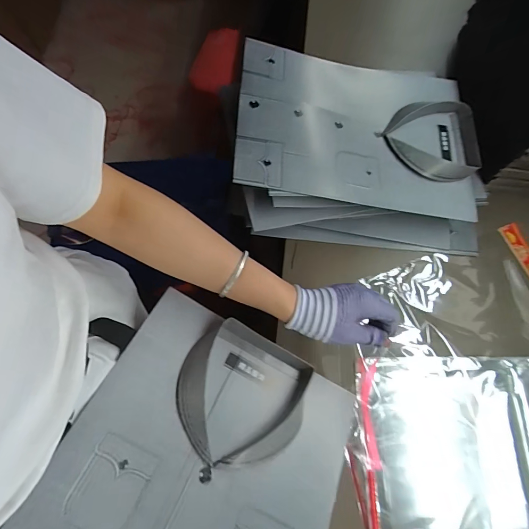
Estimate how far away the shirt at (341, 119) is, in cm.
52.5
